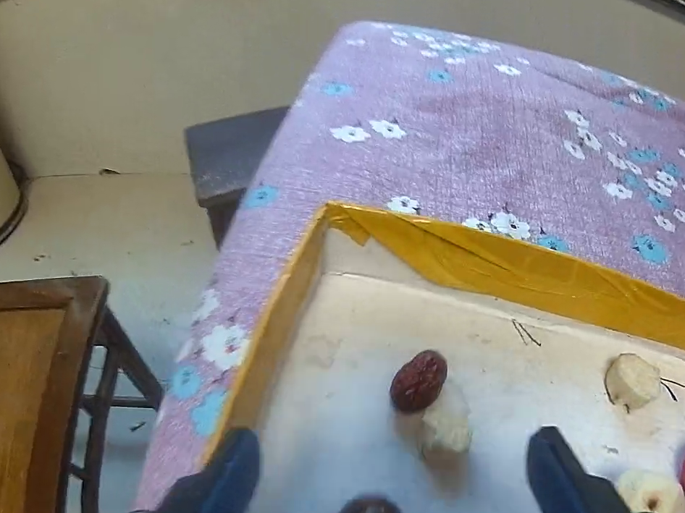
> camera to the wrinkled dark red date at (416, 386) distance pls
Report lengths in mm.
173 mm
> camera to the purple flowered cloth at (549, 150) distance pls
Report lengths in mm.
320 mm
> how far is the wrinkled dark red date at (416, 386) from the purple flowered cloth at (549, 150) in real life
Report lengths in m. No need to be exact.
0.24 m
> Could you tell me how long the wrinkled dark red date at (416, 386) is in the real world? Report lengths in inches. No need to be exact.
1 in
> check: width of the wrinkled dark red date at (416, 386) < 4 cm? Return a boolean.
True
